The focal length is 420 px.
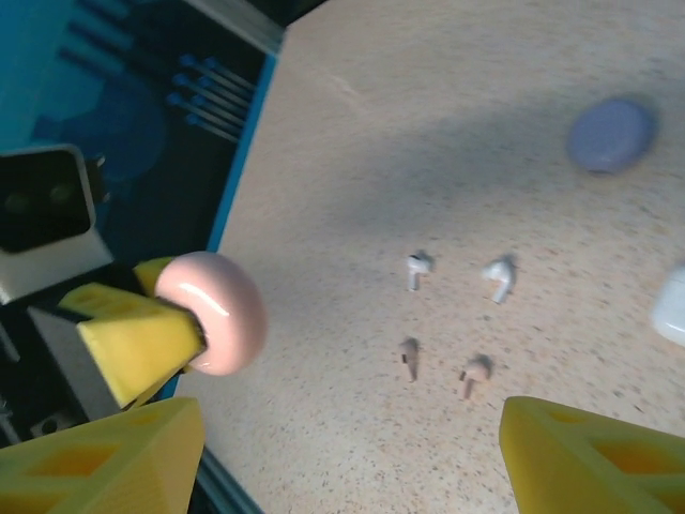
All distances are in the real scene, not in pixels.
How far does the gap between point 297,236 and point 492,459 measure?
1.152 feet

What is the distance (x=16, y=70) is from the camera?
0.593 meters

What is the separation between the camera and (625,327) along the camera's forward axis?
24.8 cm

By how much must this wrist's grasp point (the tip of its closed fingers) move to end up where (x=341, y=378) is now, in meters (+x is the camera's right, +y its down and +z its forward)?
(-0.003, 0.081, 0.320)

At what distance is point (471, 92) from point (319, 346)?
29.5 cm

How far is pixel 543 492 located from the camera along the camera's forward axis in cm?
7.4

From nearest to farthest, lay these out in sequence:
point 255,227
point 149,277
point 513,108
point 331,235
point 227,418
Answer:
1. point 149,277
2. point 513,108
3. point 331,235
4. point 227,418
5. point 255,227

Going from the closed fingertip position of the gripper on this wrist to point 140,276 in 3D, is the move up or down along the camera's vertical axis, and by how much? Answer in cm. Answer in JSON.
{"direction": "up", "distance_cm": 2.7}

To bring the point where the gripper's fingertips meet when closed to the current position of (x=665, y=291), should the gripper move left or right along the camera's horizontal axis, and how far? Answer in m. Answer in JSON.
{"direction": "right", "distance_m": 0.172}

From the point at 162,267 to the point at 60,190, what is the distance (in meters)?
0.054

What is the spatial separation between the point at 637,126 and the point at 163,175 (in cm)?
69.0

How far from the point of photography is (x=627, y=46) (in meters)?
0.293

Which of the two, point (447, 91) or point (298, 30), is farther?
point (298, 30)

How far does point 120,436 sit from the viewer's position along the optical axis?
0.235 ft

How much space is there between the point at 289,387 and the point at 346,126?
324 mm

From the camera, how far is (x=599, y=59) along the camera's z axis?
30.5cm

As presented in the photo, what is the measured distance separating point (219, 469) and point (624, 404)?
46.7cm

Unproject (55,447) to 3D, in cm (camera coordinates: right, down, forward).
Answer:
(-4.8, 3.1, 6.9)

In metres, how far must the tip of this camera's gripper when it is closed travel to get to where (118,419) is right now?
0.047

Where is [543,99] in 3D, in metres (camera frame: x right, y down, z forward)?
(0.159, -0.130, 0.332)

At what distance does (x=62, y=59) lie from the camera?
62.4cm

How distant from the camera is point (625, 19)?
0.299m

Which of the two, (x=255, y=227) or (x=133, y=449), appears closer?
(x=133, y=449)

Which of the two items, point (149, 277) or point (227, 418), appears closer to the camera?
point (149, 277)

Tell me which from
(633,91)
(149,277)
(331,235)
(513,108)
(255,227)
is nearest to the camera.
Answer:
(149,277)

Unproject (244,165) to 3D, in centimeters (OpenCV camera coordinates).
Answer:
(-18.0, -17.3, 75.8)

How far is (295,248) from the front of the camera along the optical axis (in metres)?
0.539
